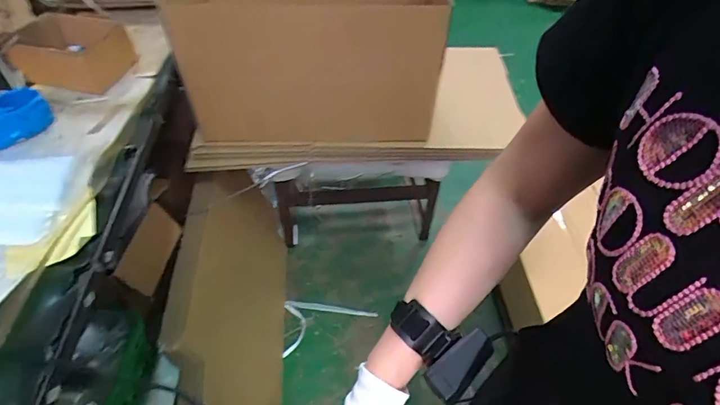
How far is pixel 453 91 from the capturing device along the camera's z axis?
1.64 metres

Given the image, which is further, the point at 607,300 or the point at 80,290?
the point at 80,290

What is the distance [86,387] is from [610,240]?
92.7cm

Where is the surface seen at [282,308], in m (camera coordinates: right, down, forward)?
(-0.267, 0.363, 1.513)

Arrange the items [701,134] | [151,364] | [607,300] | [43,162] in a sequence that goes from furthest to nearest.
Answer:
[151,364] > [43,162] > [607,300] > [701,134]

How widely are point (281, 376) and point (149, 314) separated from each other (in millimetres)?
541

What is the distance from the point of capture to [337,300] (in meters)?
1.59

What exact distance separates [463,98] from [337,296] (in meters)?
0.89

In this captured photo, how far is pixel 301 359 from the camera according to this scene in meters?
1.41

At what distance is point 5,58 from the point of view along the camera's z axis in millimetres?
858

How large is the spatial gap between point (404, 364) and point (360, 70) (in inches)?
27.56

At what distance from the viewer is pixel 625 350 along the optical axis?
224mm

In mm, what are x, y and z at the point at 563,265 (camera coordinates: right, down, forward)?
(451, 139, 976)

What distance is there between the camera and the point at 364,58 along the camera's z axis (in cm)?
93.6

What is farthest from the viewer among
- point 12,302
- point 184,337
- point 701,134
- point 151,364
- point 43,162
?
point 184,337

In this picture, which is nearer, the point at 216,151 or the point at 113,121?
the point at 113,121

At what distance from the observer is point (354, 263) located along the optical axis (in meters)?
1.70

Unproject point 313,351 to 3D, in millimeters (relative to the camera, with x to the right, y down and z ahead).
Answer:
(-151, 483, 1434)

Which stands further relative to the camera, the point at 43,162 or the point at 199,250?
the point at 199,250

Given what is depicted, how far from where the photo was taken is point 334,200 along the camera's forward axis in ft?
5.03

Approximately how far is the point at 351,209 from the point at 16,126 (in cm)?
118.8

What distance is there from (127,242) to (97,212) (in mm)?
299

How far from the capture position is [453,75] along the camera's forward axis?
1.57 metres
